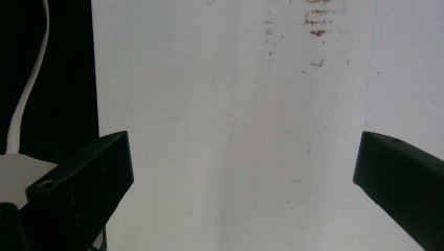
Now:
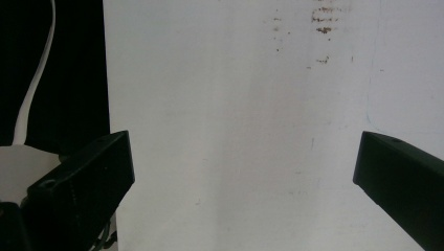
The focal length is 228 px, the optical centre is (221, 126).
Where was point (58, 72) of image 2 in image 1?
[50, 80]
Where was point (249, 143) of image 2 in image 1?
[243, 150]
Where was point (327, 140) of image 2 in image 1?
[324, 146]
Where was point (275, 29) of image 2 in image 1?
[268, 33]
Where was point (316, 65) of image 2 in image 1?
[311, 69]
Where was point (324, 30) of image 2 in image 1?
[318, 33]
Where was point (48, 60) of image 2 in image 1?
[41, 67]
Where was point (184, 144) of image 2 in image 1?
[176, 152]
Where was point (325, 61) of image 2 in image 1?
[319, 64]
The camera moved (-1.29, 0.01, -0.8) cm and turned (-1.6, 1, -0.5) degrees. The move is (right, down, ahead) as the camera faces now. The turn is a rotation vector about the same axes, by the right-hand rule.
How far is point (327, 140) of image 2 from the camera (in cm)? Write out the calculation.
Match in image 1: (324, 146)
Lens distortion: small
Corrected for the turn = (324, 146) rotated by (1.6, -1, 0.5) degrees = (319, 140)
Disparity in x = 319 - 327 = -8 px, too small to triangulate
Estimated depth ≈ 27.3 cm
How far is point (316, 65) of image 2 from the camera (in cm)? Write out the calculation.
Match in image 1: (311, 69)
Lens distortion: small
Corrected for the turn = (311, 69) rotated by (1.6, -1, 0.5) degrees = (308, 63)
Disparity in x = 308 - 316 = -8 px, too small to triangulate
Estimated depth ≈ 25.6 cm
